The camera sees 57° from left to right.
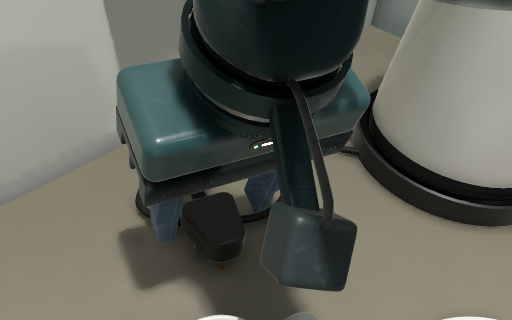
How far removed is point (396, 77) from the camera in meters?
0.379

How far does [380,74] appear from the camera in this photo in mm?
541

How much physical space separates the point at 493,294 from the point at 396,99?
15.9 centimetres

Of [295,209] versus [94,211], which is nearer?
[295,209]

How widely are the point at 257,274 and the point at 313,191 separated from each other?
6.78 inches

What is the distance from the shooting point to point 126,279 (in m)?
0.308

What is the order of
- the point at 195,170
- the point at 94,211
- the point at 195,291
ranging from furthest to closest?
the point at 94,211
the point at 195,291
the point at 195,170

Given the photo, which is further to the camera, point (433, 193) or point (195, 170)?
point (433, 193)

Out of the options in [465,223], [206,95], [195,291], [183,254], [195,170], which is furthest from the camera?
[465,223]

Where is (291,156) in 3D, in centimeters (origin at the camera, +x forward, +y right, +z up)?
(16.5, 1.2, 0.1)

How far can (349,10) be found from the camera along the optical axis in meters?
0.163

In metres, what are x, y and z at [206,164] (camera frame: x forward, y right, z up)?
(0.205, -0.021, -0.002)

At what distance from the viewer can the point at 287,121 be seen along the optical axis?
16.9 centimetres

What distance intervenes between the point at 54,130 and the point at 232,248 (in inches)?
7.01

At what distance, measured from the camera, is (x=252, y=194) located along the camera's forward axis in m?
0.321

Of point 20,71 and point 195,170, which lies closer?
point 195,170

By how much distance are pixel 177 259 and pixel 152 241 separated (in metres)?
0.024

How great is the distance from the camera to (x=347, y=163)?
0.417 meters

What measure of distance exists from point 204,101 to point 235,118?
14 millimetres

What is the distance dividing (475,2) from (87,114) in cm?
34.5

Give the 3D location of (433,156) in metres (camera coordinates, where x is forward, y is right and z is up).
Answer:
(0.362, 0.136, 0.003)

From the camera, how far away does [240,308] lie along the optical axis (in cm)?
30.0

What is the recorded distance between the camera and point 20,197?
1.154 feet
